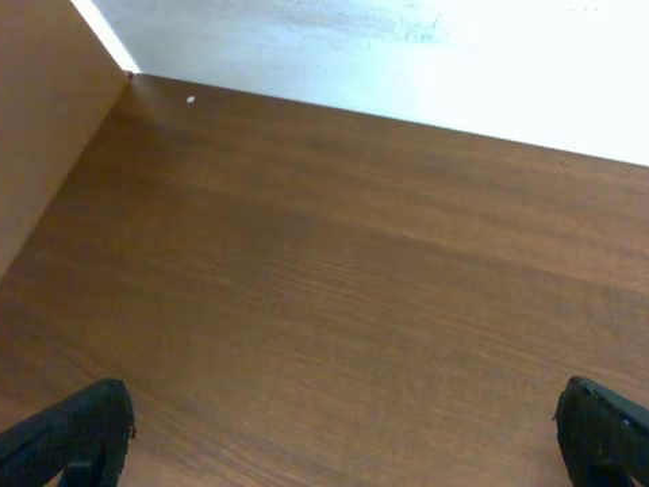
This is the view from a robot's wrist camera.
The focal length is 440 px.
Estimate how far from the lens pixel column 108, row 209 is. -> About 54.1 centimeters.
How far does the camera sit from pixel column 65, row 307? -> About 49.2 centimeters.
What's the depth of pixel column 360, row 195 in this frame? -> About 49.5 centimeters.
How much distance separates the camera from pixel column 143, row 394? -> About 43.6 centimeters.
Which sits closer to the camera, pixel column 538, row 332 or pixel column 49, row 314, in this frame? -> Pixel column 538, row 332.
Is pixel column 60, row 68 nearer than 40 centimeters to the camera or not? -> Nope.
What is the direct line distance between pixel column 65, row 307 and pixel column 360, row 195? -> About 34.6 centimeters.
